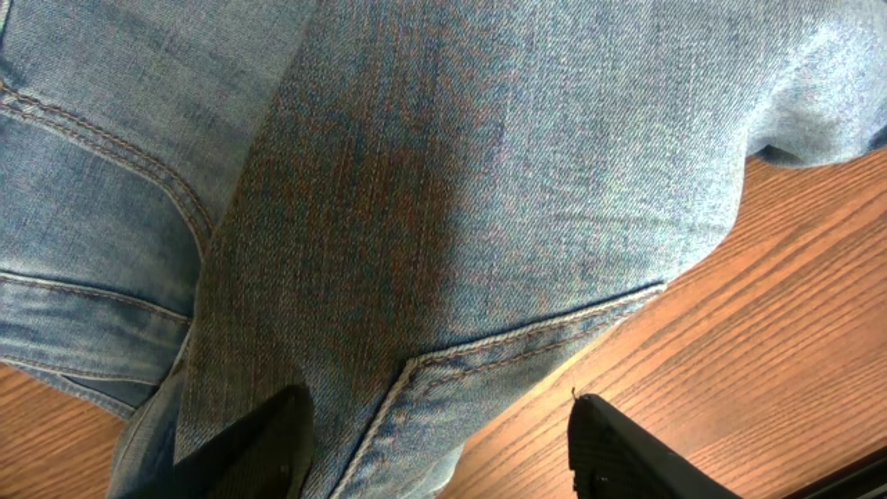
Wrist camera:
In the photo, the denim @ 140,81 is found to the left of the gripper.
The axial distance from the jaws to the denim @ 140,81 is 0.109 m.
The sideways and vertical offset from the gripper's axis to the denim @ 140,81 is 0.115 m to the left and 0.056 m up.
